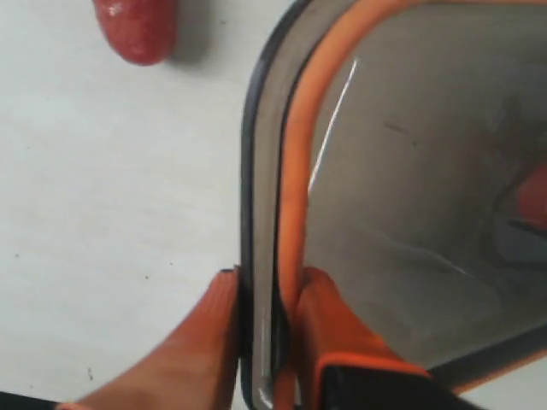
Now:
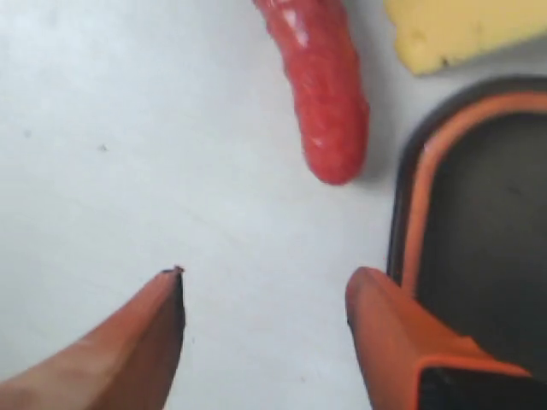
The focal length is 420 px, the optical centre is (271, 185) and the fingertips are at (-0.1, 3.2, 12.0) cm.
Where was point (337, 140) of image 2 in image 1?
[131, 8]
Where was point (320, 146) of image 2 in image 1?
[114, 16]
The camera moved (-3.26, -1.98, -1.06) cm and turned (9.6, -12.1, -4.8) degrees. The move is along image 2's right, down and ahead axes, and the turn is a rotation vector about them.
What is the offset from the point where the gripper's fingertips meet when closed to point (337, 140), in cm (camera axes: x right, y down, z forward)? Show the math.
In image 1: (131, 8)
Lens distortion: small
Without the rotation = (131, 8) rotated by (-9.6, 12.1, 4.8) degrees = (240, 85)
Shift in x = 240 - 337 = -97 px
Pixels from centre = 240 - 271 = -31 px
Depth = (focal length × move right - pixels from centre × move ahead) / shift = (420 × (-3.26) - (-31) × (-1.06)) / (-97) = (-1369.2 - 32.86) / (-97) = -1402.06 / (-97) = 14.5 cm
Right of the camera = (x - centre x) × depth / focal length = (337 - 271) × 14.5 / 420 = 2.3 cm
Down from the camera = (y - centre y) × depth / focal length = (140 - 185) × 14.5 / 420 = -1.6 cm
From the fingertips = (right, down, depth) - fingertips = (2.3, -1.6, 14.5) - (-0.1, 3.2, 12.0) = (2.4, -4.8, 2.5) cm
Between the fingers? no
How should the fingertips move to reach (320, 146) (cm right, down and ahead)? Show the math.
In image 1: (114, 16)
Lens distortion: small
Without the rotation = (114, 16) rotated by (-9.6, 12.1, 4.8) degrees = (225, 92)
Shift in x = 225 - 320 = -95 px
Pixels from centre = 225 - 271 = -46 px
Depth = (focal length × move right - pixels from centre × move ahead) / shift = (420 × (-3.26) - (-46) × (-1.06)) / (-95) = (-1369.2 - 48.76) / (-95) = -1417.96 / (-95) = 14.9 cm
Right of the camera = (x - centre x) × depth / focal length = (320 - 271) × 14.9 / 420 = 1.7 cm
Down from the camera = (y - centre y) × depth / focal length = (146 - 185) × 14.9 / 420 = -1.4 cm
From the fingertips = (right, down, depth) - fingertips = (1.7, -1.4, 14.9) - (-0.1, 3.2, 12.0) = (1.8, -4.6, 2.9) cm
Between the fingers? no
